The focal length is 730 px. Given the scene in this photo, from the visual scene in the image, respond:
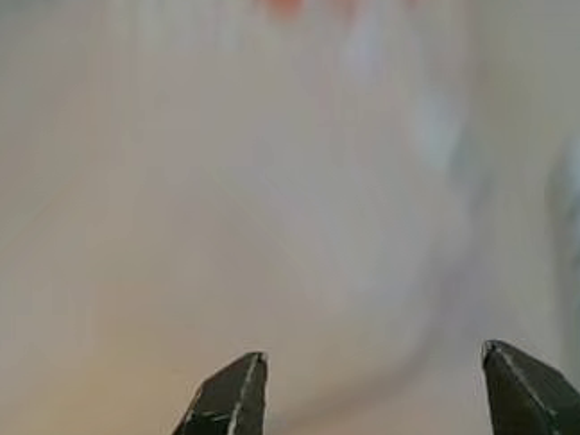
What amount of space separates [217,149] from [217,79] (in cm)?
3.1

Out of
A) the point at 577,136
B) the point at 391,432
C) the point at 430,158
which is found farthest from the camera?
the point at 577,136

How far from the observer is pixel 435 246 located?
0.202 m

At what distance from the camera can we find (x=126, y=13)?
0.839ft

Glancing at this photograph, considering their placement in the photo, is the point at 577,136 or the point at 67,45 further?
the point at 577,136

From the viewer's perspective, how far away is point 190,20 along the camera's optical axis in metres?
0.249

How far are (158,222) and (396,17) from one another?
125mm

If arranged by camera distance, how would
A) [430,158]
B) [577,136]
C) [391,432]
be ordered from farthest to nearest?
[577,136]
[430,158]
[391,432]

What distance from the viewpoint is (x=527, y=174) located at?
343 mm

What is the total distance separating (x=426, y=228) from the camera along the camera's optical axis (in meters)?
0.204

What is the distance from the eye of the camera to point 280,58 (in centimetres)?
23.7

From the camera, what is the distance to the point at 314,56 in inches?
9.44

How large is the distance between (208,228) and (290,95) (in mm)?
58

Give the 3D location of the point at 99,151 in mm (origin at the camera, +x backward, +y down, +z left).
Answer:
(-209, -18, 53)

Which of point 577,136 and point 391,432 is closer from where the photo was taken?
point 391,432

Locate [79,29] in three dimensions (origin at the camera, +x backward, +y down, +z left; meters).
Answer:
(-0.253, -0.063, 0.071)

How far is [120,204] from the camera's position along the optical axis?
19.5 centimetres

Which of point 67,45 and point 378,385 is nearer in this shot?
point 378,385

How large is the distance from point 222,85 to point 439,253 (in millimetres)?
84

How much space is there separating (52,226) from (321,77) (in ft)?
0.312

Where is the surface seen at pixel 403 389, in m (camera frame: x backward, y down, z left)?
(-0.178, 0.043, -0.028)

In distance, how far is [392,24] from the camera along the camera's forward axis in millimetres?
260
